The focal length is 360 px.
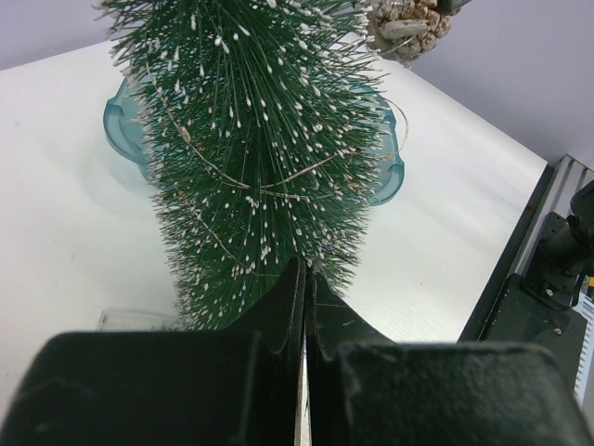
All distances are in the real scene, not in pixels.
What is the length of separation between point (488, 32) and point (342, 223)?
76.5 cm

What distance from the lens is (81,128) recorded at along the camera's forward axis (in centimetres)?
48.6

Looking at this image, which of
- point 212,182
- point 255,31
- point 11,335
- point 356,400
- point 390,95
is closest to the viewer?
point 356,400

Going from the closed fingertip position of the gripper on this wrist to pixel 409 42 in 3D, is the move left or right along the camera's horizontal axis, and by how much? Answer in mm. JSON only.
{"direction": "right", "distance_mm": 45}

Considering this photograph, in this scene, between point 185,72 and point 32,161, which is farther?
point 32,161

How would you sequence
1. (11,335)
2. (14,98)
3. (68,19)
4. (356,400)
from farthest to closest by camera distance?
(68,19)
(14,98)
(11,335)
(356,400)

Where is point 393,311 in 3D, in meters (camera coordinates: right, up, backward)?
(0.113, -0.108, -0.445)

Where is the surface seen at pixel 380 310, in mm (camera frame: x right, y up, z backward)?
(95, -106, -441)

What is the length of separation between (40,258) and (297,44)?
383 millimetres

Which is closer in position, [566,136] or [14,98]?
[14,98]

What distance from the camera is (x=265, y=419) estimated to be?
0.162 feet

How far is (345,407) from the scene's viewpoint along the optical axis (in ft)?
0.111

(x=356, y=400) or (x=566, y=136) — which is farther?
(x=566, y=136)

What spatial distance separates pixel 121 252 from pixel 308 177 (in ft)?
1.078

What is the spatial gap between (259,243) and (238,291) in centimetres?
2.8

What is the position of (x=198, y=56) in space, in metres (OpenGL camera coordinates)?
(-0.036, 0.059, -0.127)

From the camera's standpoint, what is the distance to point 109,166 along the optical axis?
0.462 metres

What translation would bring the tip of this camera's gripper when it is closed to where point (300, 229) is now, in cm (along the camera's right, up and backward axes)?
(-0.2, 1.6, -1.1)

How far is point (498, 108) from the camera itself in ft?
2.576

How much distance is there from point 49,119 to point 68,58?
14.1 centimetres

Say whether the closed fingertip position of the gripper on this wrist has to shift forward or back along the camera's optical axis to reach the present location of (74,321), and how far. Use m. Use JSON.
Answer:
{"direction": "forward", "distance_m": 0.201}

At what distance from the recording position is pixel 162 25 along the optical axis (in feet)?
0.398

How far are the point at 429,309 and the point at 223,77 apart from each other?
41.2cm

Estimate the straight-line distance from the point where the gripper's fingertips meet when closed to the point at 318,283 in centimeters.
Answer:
3.7

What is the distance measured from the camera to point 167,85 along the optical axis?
0.133 metres

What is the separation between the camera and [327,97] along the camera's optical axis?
0.464ft

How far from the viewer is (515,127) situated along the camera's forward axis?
786 millimetres
